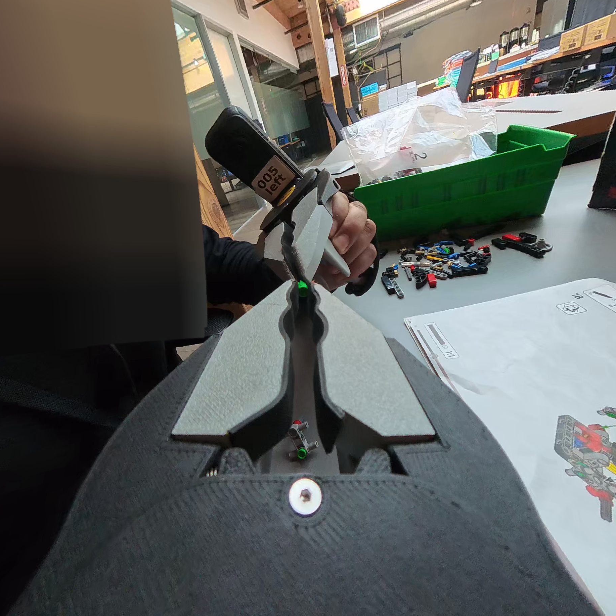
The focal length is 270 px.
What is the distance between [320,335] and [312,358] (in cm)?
19.8

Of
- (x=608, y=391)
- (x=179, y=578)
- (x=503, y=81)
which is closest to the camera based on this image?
(x=179, y=578)

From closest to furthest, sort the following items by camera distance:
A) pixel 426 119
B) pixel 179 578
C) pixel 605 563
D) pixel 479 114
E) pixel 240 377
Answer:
pixel 179 578
pixel 240 377
pixel 605 563
pixel 426 119
pixel 479 114

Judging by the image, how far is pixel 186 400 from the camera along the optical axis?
0.233ft

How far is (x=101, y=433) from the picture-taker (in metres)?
0.25

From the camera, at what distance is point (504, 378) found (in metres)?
0.21

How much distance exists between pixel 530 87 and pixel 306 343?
471.7cm

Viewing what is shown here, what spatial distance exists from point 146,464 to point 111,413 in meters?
0.27

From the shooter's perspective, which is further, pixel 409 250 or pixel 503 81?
pixel 503 81

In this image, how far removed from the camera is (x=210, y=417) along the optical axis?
0.221ft

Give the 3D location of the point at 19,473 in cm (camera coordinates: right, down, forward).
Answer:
(-21.0, 12.1, 19.2)

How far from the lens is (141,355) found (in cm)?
30.2

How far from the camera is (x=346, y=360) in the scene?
0.281 feet

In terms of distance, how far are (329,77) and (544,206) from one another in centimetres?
493.2

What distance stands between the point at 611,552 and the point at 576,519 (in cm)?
1.4

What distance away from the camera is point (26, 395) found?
0.20 m

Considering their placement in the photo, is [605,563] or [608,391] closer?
[605,563]

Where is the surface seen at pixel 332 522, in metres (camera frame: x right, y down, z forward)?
(0.004, 0.037, 0.046)

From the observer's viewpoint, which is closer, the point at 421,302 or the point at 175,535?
the point at 175,535

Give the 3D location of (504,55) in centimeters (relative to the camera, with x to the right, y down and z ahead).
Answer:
(312.6, -399.4, 440.5)

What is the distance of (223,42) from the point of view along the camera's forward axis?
3948 millimetres

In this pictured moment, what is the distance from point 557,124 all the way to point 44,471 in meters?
0.91

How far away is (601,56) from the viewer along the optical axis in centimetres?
214.8
